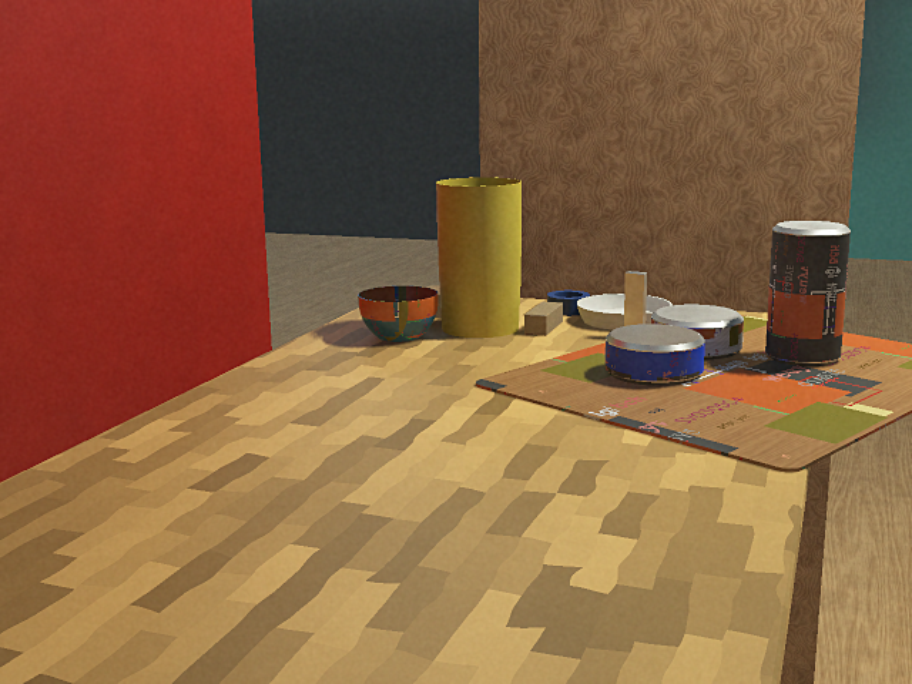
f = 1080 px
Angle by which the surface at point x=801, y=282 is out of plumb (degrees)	0
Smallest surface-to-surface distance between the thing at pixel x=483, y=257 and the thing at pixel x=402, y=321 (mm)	6
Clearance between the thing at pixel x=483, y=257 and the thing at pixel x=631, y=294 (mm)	107
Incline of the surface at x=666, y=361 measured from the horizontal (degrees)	90
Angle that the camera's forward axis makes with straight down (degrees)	76
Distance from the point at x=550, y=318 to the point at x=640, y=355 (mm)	211
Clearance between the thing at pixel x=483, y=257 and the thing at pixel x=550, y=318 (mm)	10
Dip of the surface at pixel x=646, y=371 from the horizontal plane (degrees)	90
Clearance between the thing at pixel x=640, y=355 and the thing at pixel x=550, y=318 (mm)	128
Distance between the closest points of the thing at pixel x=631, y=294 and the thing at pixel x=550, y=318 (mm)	75
